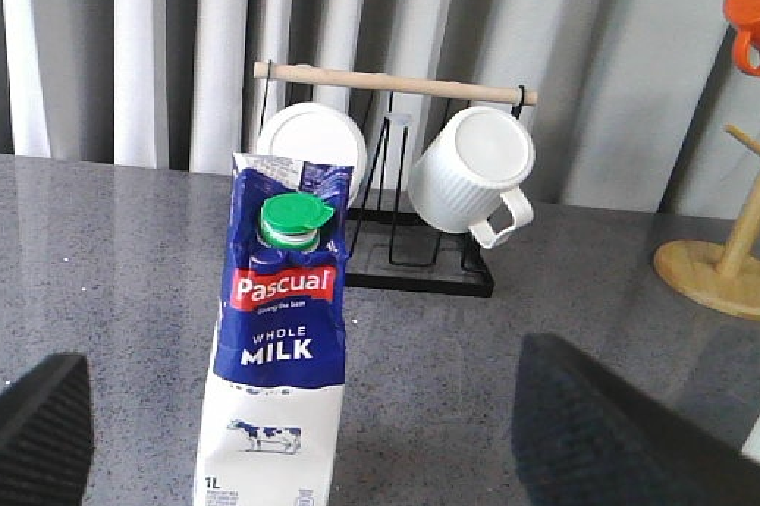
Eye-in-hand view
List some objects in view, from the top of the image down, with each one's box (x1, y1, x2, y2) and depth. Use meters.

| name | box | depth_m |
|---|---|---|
| wooden mug stand | [254, 62, 538, 298] | 0.716 |
| black metal dish rack | [260, 63, 494, 298] | 0.698 |
| white mug | [255, 103, 367, 204] | 0.562 |
| white mug | [408, 106, 536, 249] | 0.583 |

